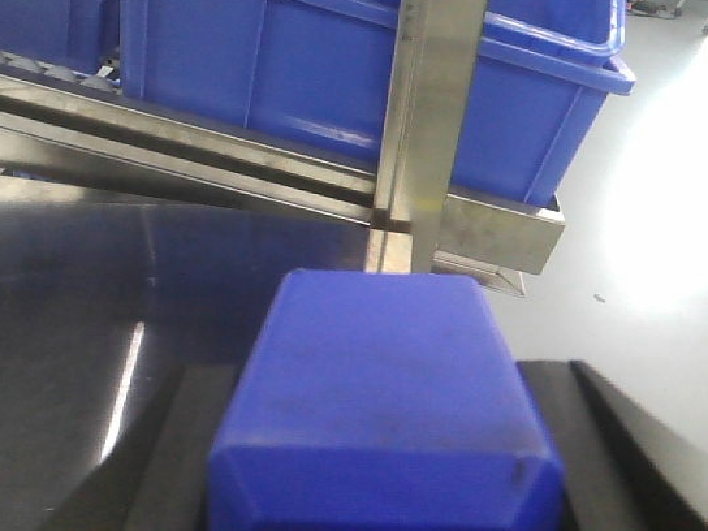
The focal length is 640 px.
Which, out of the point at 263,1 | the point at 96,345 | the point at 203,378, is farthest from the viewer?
the point at 263,1

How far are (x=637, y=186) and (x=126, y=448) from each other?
2436 mm

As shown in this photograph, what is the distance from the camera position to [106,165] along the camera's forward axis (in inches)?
23.17

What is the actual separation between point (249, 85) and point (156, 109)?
0.293ft

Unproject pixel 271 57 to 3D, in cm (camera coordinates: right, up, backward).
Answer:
(-7.5, 18.9, -57.9)

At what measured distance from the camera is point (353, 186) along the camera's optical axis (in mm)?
607

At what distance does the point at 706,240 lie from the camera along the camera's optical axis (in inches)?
80.13

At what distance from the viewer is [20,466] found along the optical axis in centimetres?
35.7

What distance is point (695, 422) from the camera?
1418 millimetres

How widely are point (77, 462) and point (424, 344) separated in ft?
1.030

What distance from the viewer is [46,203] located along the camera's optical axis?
1.810ft

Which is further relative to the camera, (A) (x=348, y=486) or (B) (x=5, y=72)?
(B) (x=5, y=72)

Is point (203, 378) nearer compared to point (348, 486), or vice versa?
point (348, 486)

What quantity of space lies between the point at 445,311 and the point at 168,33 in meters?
0.534

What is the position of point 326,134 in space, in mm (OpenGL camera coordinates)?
(-27, 127, -619)

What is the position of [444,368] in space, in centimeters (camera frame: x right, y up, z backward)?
(1.4, -1.6, -10.2)

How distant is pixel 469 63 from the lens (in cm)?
48.9

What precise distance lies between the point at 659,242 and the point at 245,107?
5.737 ft

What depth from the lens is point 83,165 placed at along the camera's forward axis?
1.937ft

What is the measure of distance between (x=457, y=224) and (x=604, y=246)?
4.828 ft

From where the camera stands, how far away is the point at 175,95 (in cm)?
60.9

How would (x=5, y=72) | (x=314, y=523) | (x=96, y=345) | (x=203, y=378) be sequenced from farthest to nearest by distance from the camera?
(x=5, y=72) > (x=96, y=345) > (x=203, y=378) > (x=314, y=523)
